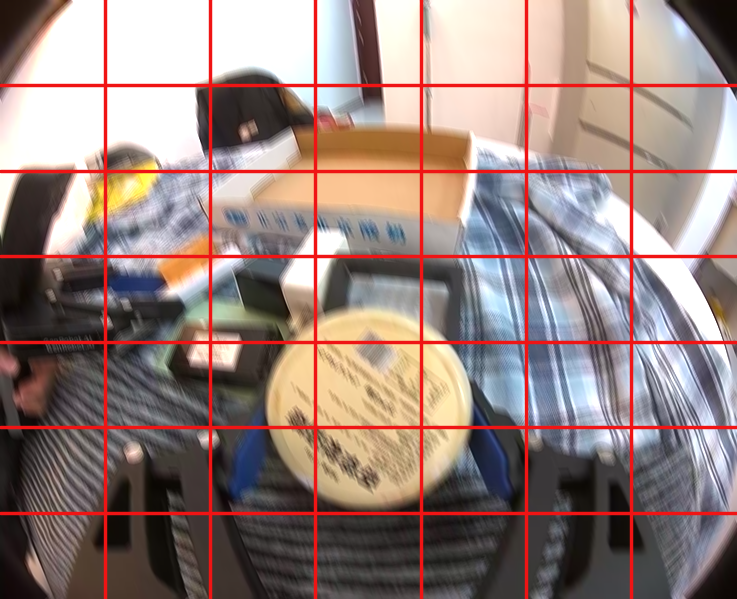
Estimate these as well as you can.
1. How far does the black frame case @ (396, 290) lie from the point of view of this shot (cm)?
About 15.4cm.
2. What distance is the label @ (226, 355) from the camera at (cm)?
About 13.9cm.
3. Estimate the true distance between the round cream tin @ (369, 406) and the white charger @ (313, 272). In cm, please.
About 8.2cm.
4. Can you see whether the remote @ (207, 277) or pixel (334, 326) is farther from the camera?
The remote @ (207, 277).
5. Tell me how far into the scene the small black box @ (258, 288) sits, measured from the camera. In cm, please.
About 17.0cm.
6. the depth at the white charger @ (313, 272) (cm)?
About 14.3cm.
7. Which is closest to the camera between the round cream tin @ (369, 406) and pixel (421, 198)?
The round cream tin @ (369, 406).
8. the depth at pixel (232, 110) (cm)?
About 105.5cm.
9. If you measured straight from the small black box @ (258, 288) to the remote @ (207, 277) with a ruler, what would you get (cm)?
About 5.4cm.
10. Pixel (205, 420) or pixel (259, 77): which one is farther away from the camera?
Pixel (259, 77).
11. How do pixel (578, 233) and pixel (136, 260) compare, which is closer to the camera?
Pixel (578, 233).
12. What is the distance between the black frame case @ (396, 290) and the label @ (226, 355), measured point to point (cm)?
About 10.0cm.
